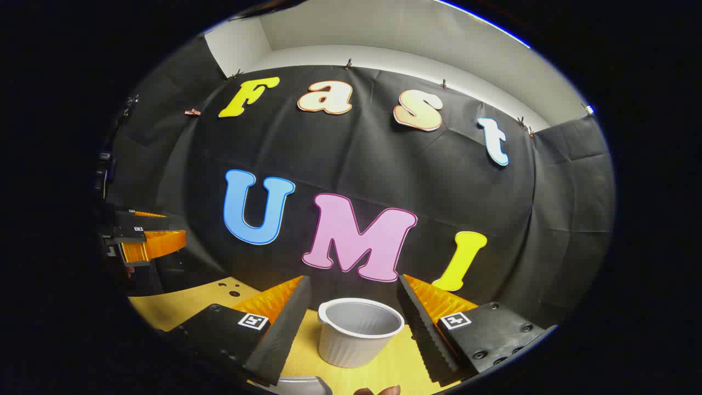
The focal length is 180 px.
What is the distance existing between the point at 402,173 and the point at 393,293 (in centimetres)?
50.1

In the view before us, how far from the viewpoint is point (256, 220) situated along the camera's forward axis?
0.61 meters

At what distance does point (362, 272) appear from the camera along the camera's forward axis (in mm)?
565

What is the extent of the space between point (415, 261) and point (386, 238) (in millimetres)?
147

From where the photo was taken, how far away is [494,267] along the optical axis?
0.52m

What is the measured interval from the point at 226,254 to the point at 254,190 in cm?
34.0

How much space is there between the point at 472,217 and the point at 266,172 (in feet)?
2.61

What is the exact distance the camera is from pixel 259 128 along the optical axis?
1.971 ft

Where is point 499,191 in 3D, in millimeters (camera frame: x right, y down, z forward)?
(602, -50, 529)

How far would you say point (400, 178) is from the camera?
55.5 centimetres

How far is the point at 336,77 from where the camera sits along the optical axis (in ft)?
1.95

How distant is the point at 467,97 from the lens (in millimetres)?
549

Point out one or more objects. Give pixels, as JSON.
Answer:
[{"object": "garbage bin", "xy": [360, 331]}]

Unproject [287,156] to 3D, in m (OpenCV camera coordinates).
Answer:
(-0.238, -0.190, 0.597)

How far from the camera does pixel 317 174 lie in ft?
1.93
